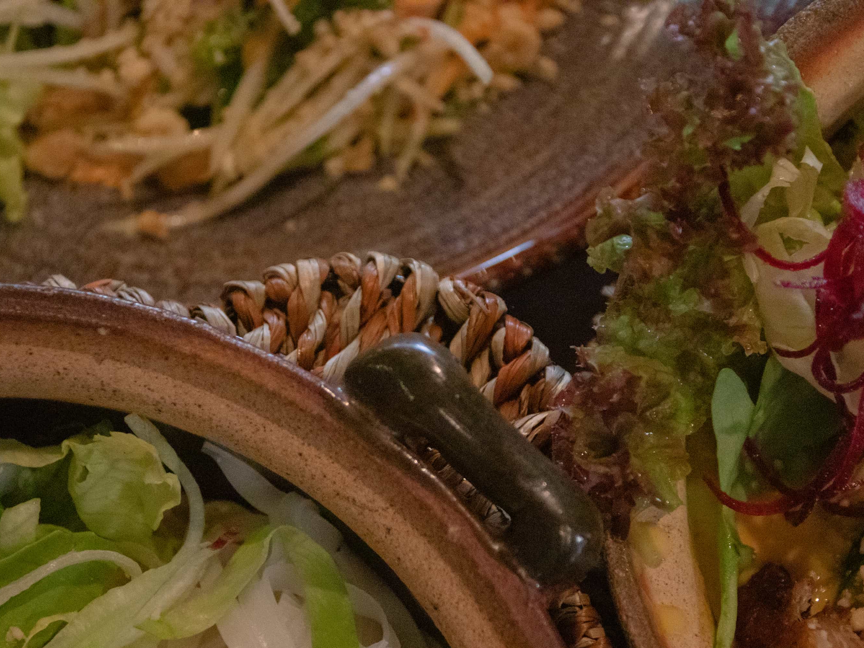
Compute the depth of pixel (584, 443) in camera coordinates. In millimetres, please. Just the number.
=> 230
Give me the depth of the glazed bowl handle at (484, 455). In millimetres, please. Just the number.
=> 205
Please tell me the depth of pixel (718, 406) as seen from the camera. In millimetres, please. Just the number.
=> 231
How long would a straight line from the glazed bowl handle at (484, 455) to pixel (507, 582) be, in millimetres? Just the number.
=> 26
